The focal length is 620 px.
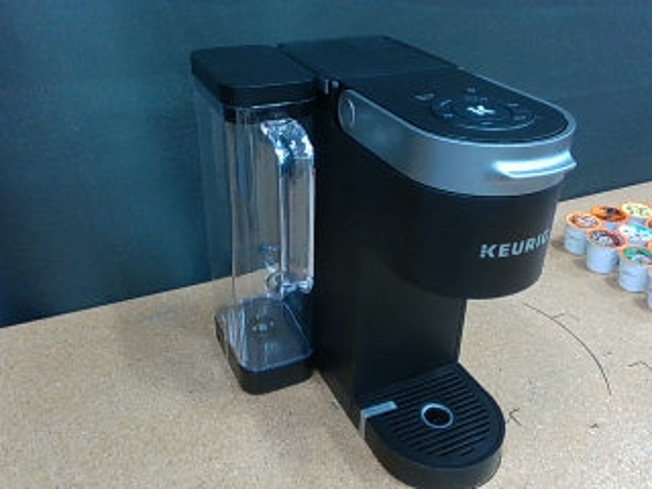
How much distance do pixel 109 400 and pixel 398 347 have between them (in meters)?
0.28

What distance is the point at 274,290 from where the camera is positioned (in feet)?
1.74

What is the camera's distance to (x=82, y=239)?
2.255ft

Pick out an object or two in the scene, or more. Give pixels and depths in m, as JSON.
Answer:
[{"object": "keurig machine", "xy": [439, 225], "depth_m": 0.401}]

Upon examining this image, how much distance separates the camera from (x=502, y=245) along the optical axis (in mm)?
401

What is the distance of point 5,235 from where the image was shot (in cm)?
65.2

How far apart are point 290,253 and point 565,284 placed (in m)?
0.44

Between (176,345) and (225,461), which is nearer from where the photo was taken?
(225,461)

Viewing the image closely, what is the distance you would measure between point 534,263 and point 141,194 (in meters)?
0.45

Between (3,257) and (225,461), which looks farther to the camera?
(3,257)

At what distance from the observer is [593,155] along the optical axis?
95.6 cm

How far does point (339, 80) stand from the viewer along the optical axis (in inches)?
18.72

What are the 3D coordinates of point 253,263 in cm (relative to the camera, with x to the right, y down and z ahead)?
(-7.1, 1.7, 53.7)

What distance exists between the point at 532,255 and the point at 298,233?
0.579ft

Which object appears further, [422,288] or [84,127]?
[84,127]

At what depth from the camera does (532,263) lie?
1.385 ft

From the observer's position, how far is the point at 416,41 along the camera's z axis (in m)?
0.73

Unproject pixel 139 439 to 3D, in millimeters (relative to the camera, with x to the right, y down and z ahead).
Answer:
(-175, 174, 560)
